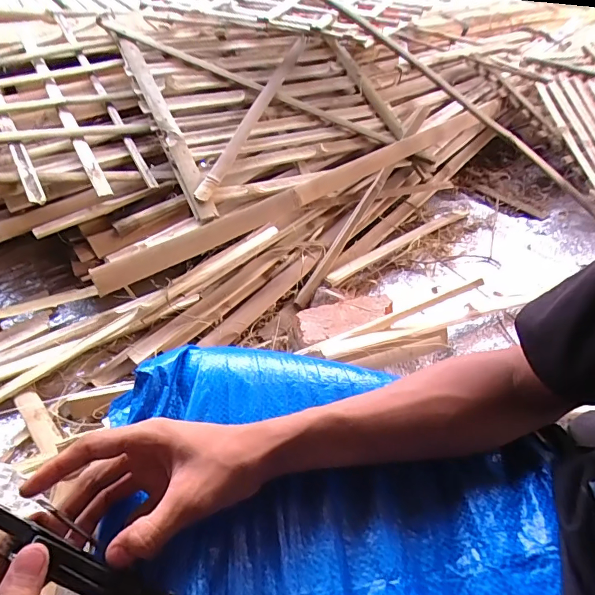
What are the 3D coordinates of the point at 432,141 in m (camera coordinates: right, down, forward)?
(0.278, -0.319, 0.861)

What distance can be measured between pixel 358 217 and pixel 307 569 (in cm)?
58.6

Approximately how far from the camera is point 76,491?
11.66 inches

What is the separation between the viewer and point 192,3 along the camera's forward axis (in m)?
1.027

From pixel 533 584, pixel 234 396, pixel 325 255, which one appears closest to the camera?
pixel 533 584

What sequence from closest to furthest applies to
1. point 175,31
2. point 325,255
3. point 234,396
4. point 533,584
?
point 533,584
point 234,396
point 325,255
point 175,31

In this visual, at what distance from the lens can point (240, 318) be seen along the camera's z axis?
0.646m

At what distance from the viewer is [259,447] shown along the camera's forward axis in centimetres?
30.7

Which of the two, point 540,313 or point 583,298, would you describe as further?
point 540,313

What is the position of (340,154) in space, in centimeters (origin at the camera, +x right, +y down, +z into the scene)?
(8.4, -27.8, 81.4)

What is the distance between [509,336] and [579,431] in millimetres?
273

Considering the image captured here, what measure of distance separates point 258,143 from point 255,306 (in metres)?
0.310

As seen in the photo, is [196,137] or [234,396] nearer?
[234,396]

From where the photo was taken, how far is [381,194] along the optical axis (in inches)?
31.32

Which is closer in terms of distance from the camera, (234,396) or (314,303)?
(234,396)

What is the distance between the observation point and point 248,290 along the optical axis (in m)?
0.682

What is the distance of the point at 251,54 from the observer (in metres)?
0.917

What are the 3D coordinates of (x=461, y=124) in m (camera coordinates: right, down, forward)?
(0.359, -0.381, 0.922)

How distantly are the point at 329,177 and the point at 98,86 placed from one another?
475 millimetres

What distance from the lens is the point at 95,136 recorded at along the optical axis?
730mm

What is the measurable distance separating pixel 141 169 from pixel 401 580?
66.0 centimetres

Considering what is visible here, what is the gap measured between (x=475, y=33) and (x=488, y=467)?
120.3 centimetres

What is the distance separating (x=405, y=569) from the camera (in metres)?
0.310
